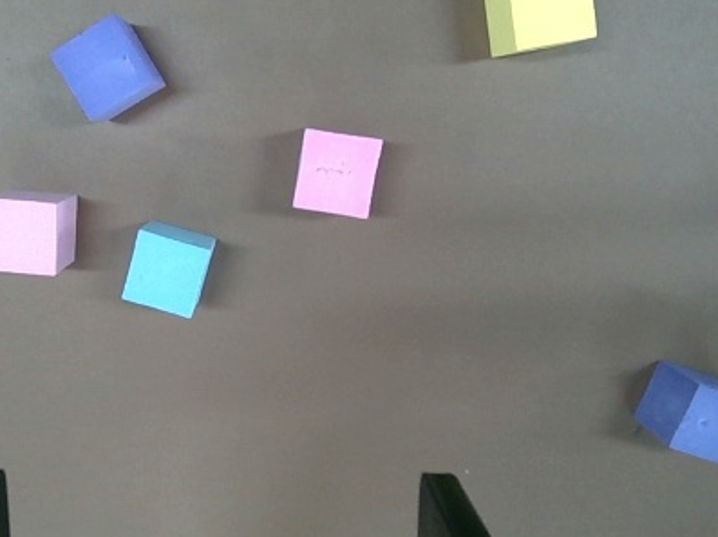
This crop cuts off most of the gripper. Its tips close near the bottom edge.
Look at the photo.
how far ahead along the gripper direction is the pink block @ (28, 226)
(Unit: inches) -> Around 15.8 in
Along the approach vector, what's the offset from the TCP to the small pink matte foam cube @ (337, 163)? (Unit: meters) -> Around 0.393 m
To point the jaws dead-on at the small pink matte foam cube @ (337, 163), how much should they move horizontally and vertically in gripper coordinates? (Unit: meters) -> 0.072 m to the right and 0.094 m up
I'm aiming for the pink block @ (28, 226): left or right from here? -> Left
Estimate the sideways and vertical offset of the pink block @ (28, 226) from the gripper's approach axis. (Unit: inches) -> 6.8 in to the left and 1.7 in up
